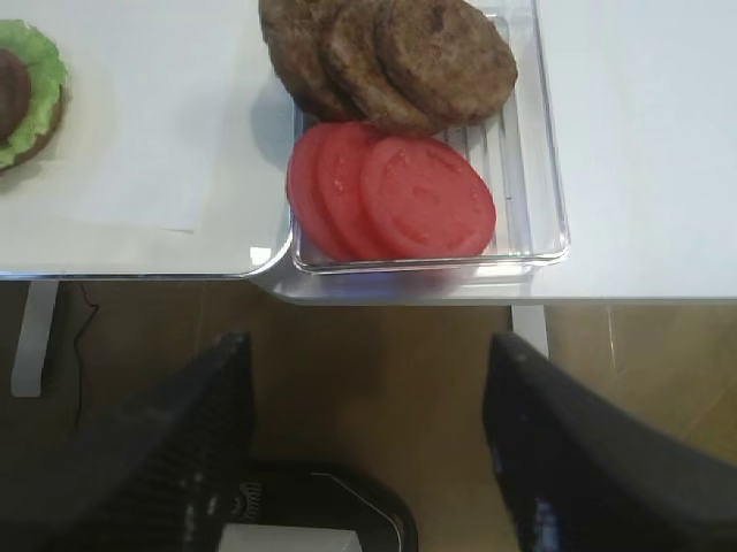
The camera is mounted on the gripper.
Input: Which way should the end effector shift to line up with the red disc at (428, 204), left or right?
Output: right
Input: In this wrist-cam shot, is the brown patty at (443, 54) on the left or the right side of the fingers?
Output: right
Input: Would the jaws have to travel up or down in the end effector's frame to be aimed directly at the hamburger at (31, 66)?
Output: up
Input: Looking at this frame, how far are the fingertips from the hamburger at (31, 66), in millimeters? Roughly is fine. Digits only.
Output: 338
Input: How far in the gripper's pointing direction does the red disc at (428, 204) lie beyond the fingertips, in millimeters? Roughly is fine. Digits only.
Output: 182
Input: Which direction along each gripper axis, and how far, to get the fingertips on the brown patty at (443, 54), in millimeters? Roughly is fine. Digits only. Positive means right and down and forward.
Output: [41, -59, 219]
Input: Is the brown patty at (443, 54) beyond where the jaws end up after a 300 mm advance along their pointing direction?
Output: no
